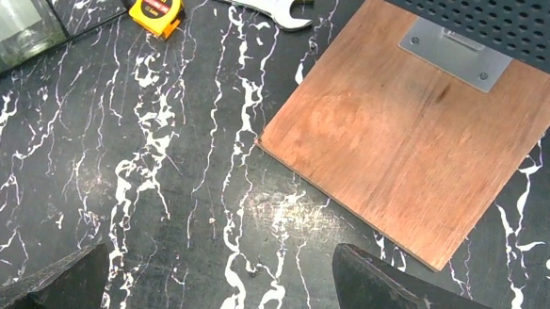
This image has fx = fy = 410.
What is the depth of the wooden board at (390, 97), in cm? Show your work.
Real span ≈ 21.9 cm
Endpoints: (326, 50), (506, 181)
Span in the image = √((506 - 326)² + (181 - 50)²) = 223 px
Depth = focal length · real span / span in the image = 410 · 21.9 / 223 = 40.3 cm
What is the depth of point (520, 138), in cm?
38.3
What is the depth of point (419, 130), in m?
0.404
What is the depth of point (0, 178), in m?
0.506
